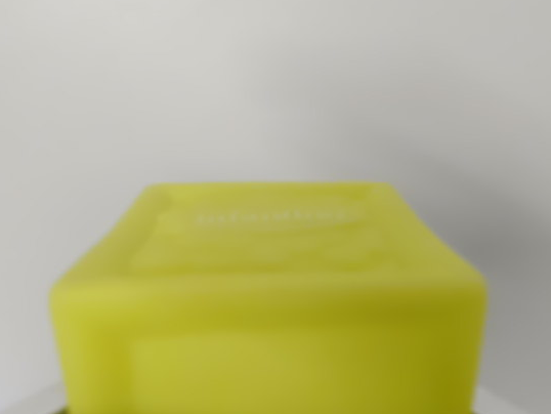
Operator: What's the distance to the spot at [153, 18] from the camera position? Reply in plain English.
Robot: It's roughly 31.0 centimeters from the lens.
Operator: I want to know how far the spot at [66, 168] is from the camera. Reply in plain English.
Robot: About 33.3 centimeters from the camera.
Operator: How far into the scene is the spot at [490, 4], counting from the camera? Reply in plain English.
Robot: Somewhere near 30.7 centimeters.
